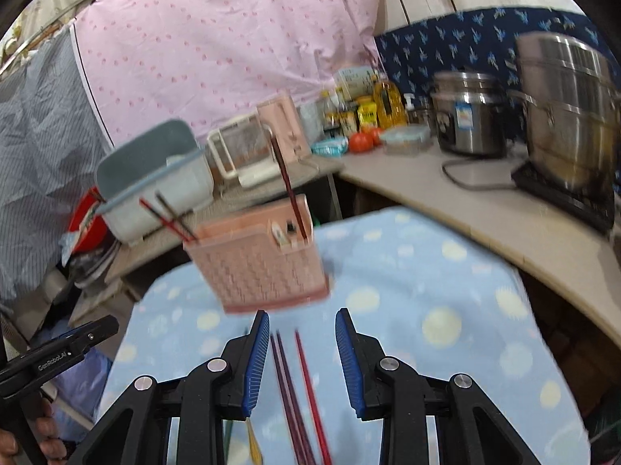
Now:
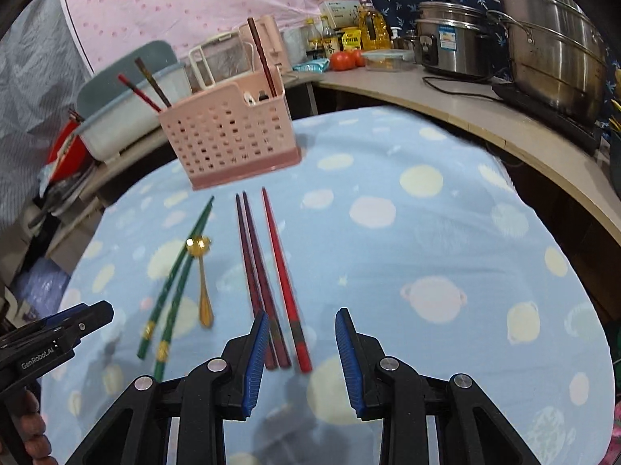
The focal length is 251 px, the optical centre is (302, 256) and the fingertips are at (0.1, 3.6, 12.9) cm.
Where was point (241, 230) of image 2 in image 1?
[279, 378]
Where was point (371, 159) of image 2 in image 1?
[396, 298]
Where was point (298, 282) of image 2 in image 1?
[332, 434]
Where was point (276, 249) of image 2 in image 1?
[313, 405]
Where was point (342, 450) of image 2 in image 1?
out of view
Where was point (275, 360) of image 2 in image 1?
out of view
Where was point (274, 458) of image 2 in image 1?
out of view
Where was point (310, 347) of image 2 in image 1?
out of view
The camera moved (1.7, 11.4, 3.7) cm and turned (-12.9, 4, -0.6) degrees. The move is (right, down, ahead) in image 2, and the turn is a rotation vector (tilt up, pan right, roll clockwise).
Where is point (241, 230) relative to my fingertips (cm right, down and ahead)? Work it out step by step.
In image 1: (279, 378)
Lens distortion: too large to triangulate
Estimated depth ≈ 27.0 cm
Right of the camera ≈ -6.7 cm
Down from the camera ≈ -2.9 cm
From the fingertips = (right, down, depth) − fingertips = (-6.7, -2.9, 27.0) − (0.1, 3.6, 12.9) = (-6.8, -6.5, 14.1) cm
Between the fingers? no
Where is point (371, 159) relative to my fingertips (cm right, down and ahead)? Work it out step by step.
In image 1: (396, 298)
Lens distortion: too large to triangulate
Estimated depth ≈ 30.9 cm
Right of the camera ≈ 9.2 cm
Down from the camera ≈ -13.0 cm
From the fingertips = (right, down, depth) − fingertips = (9.2, -13.0, 30.9) − (0.1, 3.6, 12.9) = (9.1, -16.6, 18.0) cm
Between the fingers? no
